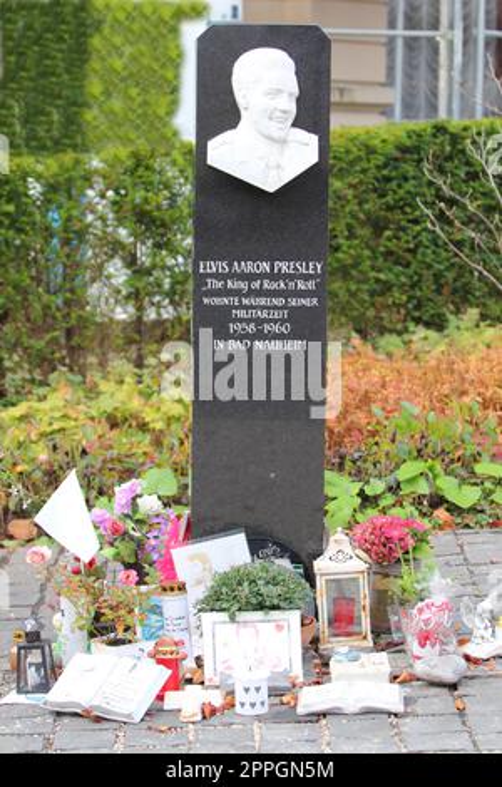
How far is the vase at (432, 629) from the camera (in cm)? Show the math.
Opposite edges: (427, 597), (438, 655)
Real size ≈ 20.2 cm
Apparent size = √((438 - 427)² + (655 - 597)²) = 59 px
Focal length ≈ 1410 px
Distance from the camera = focal length × real size / apparent size = 1410 × 20.2 / 59 = 482.7 cm
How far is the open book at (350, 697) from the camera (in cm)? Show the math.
Opposite edges: (297, 698), (404, 697)
Real size ≈ 34.5 cm
Apparent size = √((404 - 297)² + (698 - 697)²) = 107 px
Distance from the camera = focal length × real size / apparent size = 1410 × 34.5 / 107 = 454.6 cm
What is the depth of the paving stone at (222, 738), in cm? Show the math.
Opposite edges: (190, 738), (253, 738)
Real size ≈ 19.5 cm
Apparent size = 253 - 190 = 63 px
Distance from the camera = focal length × real size / apparent size = 1410 × 19.5 / 63 = 436.4 cm
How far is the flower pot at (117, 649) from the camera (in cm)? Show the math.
Opposite edges: (89, 646), (150, 649)
Real size ≈ 21.1 cm
Apparent size = √((150 - 89)² + (649 - 646)²) = 61 px
Distance from the camera = focal length × real size / apparent size = 1410 × 21.1 / 61 = 487.7 cm
